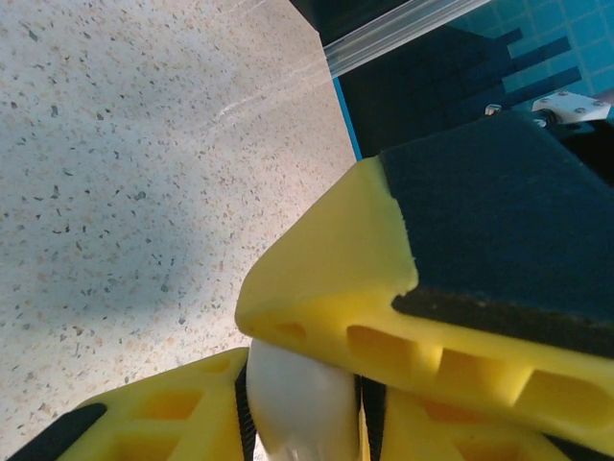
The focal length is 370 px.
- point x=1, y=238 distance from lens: 4.7 in
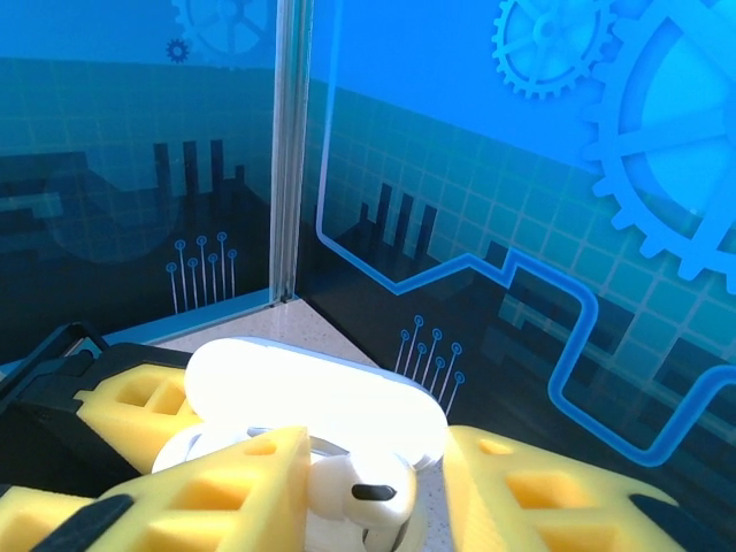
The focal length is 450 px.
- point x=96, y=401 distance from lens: 4.6 in
